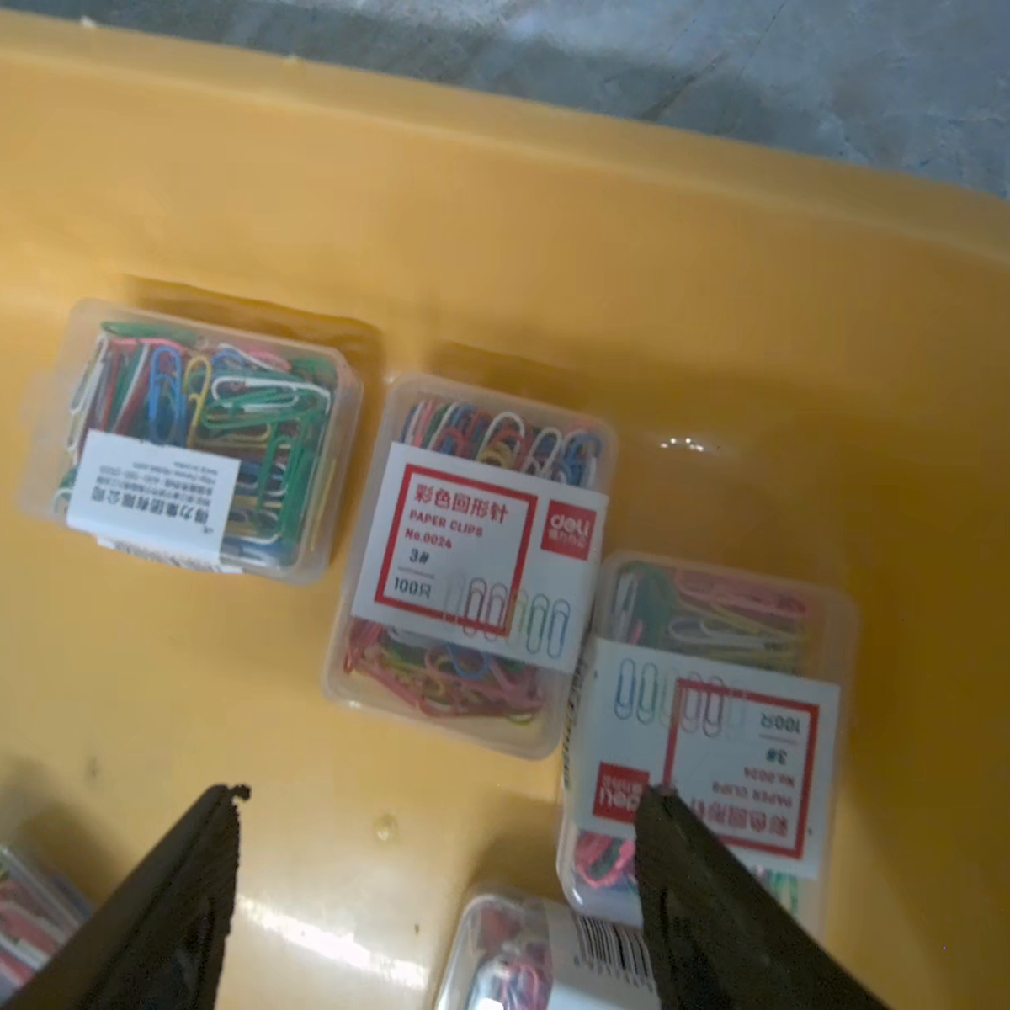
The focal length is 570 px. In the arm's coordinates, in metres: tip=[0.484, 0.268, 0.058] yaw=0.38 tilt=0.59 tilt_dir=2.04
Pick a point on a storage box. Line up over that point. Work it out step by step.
Storage box: pixel (480, 131)
Going straight down, the gripper lands at: (441, 743)
Gap right in the picture ≈ 0.008 m
Gap up in the picture ≈ 0.095 m
Picture right, in the arm's axes = (cos(yaw), sin(yaw)) = (cos(0.38), sin(0.38)) = (0.929, 0.371)
Picture up, in the arm's axes = (-sin(yaw), cos(yaw)) = (-0.371, 0.929)
Move = gap right * picture right + gap up * picture up = 0.008 * (0.929, 0.371) + 0.095 * (-0.371, 0.929) = (-0.028, 0.091) m
New position = tip + move = (0.484, 0.268) + (-0.028, 0.091) = (0.456, 0.359) m
Length of the move = sqrt((-0.028)^2 + 0.091^2) = 0.095 m
Already lined up (within 0.02 m)? 0.095 >= 0.02, so no
